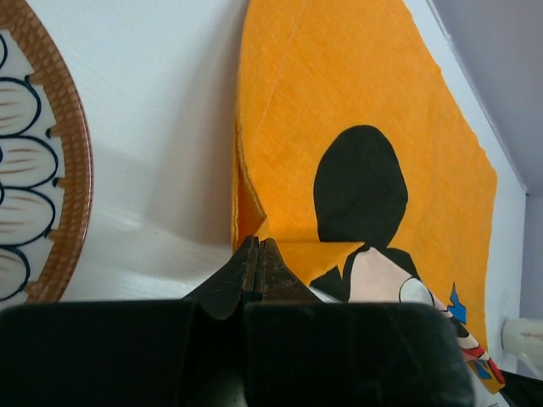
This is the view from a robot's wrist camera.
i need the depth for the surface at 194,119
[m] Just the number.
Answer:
0.202
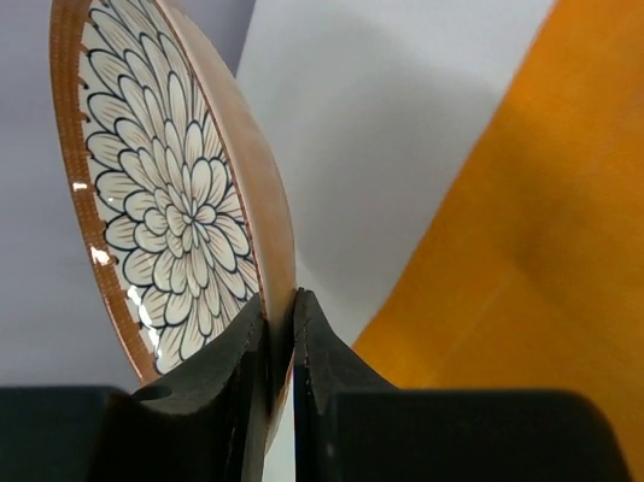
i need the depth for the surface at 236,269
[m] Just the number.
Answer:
0.195
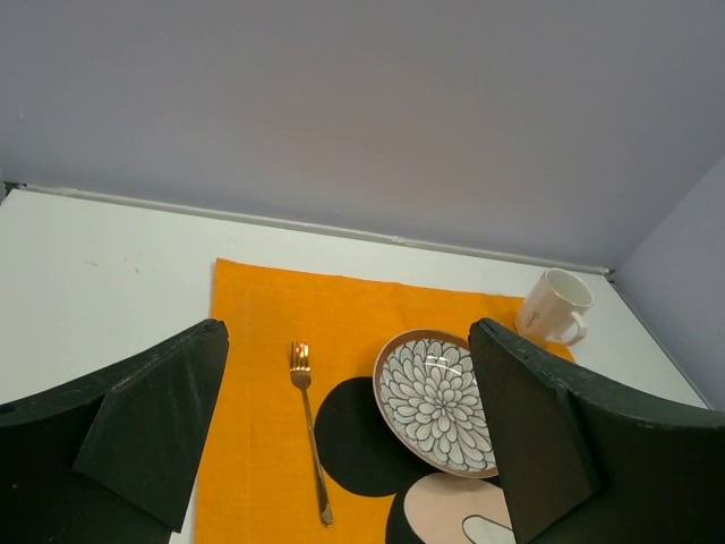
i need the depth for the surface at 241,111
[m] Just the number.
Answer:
0.632
